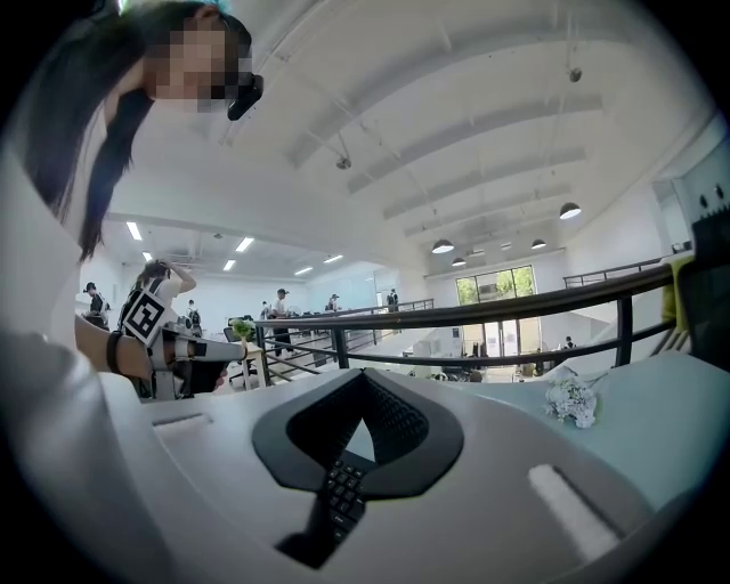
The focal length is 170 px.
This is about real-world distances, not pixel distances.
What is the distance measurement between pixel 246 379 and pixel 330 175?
11.955ft

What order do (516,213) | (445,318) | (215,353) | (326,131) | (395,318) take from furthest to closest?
1. (516,213)
2. (326,131)
3. (395,318)
4. (445,318)
5. (215,353)

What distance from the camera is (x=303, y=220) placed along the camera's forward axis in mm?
2878

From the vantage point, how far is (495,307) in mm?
544

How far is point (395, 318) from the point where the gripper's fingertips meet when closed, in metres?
0.714

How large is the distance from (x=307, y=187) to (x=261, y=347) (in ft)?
9.172

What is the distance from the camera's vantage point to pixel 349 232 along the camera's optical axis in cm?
376.5

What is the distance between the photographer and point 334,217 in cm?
344.8

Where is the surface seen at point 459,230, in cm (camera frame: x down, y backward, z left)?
(-180.1, -522.8, -314.3)

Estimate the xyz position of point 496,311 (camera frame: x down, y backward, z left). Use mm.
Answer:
(101, -538, -482)

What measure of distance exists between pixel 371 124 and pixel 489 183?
3.051 meters

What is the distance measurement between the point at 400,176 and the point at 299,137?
7.066ft

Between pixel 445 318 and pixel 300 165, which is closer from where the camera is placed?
pixel 445 318

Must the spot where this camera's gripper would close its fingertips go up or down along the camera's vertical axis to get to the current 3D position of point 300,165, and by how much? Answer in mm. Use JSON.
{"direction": "up", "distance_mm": 2066}

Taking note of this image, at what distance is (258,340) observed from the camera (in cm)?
177.2

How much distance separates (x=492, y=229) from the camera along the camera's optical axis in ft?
16.031

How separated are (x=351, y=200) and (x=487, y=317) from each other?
13.021ft

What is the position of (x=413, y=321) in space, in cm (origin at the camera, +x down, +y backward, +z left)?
(16.3, -74.2, -21.4)

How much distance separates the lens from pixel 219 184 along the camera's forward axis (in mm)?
1774

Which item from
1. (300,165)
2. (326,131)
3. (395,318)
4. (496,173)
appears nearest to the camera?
(395,318)

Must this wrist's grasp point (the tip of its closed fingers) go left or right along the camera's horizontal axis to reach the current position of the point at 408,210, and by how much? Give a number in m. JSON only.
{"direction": "right", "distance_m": 1.165}

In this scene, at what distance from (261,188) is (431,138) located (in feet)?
9.954

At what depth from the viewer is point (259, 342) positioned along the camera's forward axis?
1755 mm

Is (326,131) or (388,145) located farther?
(388,145)

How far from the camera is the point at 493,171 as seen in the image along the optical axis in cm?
294.3

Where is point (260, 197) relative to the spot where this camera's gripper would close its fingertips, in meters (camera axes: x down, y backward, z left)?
(-1.395, -2.153, 1.612)

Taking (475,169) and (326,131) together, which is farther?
(475,169)
